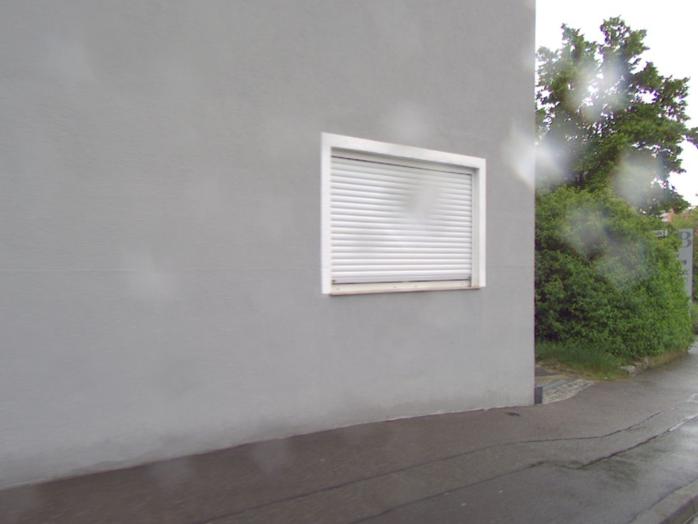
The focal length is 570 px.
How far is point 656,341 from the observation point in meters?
10.7

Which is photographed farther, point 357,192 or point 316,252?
point 357,192

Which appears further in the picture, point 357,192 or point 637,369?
point 637,369

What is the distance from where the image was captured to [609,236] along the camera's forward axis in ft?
38.9

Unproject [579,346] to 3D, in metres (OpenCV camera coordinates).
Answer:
(3.96, 1.42, 10.13)

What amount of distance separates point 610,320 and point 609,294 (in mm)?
445

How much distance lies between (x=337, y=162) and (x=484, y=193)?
6.57 ft

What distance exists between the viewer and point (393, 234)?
5.68 meters

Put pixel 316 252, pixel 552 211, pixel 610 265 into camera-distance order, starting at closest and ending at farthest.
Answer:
pixel 316 252 < pixel 610 265 < pixel 552 211

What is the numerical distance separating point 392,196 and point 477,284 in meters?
1.45

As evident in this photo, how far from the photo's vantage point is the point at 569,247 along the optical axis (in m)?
11.3

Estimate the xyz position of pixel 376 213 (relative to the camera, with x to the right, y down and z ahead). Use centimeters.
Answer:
(26, -45, 555)

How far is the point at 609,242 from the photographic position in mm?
11236

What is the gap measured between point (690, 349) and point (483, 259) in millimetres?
9830

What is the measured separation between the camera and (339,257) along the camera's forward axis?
526 cm

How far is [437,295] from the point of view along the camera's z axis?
19.4ft

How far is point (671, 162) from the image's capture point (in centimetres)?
1978

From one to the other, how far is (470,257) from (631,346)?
560cm

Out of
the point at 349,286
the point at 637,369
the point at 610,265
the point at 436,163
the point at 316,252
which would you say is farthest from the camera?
the point at 610,265

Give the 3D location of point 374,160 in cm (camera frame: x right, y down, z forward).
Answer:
(24, -93, 552)

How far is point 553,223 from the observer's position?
37.9 ft

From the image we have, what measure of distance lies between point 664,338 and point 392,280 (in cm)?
753
